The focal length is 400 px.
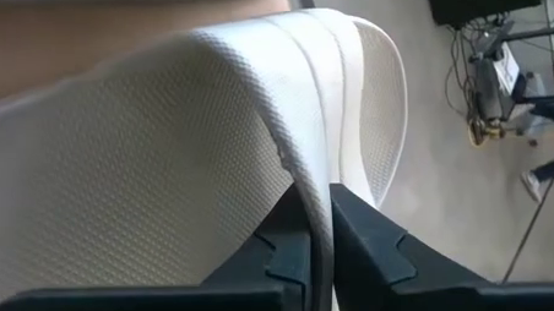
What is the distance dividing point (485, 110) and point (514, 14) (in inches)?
27.81

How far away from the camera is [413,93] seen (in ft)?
7.064

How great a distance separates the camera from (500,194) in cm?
299.1

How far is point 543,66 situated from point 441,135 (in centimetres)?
160.1

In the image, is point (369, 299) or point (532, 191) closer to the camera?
point (369, 299)

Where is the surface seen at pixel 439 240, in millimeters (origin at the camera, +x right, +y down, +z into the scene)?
(958, 500, 2343)

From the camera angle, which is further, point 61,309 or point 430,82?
point 430,82

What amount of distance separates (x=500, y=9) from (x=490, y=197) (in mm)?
1414

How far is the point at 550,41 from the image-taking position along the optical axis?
3.217 m

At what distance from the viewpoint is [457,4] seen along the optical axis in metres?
2.181

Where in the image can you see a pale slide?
[82, 195]

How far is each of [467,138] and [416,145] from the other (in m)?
0.669

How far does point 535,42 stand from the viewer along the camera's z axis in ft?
10.109

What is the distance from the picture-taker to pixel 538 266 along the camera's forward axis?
11.451 ft

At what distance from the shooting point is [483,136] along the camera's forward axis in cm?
277.8

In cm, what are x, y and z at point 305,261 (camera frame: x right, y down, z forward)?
(0.5, 1.7, 6.6)

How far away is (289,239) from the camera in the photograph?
73 mm

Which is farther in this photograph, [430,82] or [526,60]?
[526,60]
